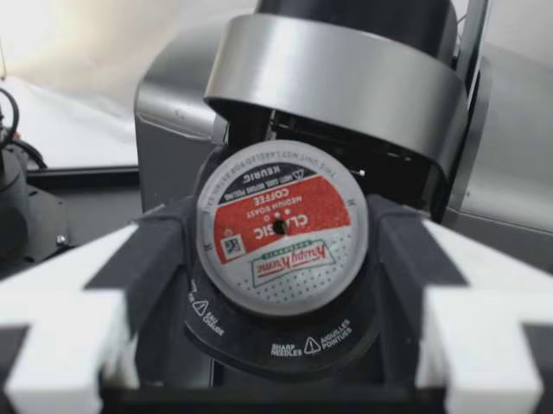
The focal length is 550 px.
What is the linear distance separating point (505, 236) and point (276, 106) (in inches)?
5.60

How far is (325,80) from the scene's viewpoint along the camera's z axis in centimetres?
18.1

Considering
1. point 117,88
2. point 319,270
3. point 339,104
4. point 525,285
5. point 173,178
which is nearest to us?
point 525,285

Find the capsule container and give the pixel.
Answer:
(285, 346)

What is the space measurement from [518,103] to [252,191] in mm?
225

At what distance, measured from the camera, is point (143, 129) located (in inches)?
11.90

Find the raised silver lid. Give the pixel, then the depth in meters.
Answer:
(337, 78), 0.181 meters

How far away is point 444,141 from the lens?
205mm

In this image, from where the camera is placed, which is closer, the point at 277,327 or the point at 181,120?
the point at 277,327

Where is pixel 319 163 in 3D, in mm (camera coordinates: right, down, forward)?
(10, -11, 121)

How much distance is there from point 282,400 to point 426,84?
0.505ft

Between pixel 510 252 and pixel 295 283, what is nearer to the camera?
pixel 295 283

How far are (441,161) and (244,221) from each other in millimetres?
114

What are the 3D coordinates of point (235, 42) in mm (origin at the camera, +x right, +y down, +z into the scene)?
(-14, -63, 199)

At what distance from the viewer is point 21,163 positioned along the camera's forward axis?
2.041 feet

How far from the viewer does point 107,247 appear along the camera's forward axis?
89 mm

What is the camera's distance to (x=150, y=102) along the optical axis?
0.295 metres

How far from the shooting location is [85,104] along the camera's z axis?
0.922 m

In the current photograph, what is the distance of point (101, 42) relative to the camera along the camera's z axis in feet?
2.850
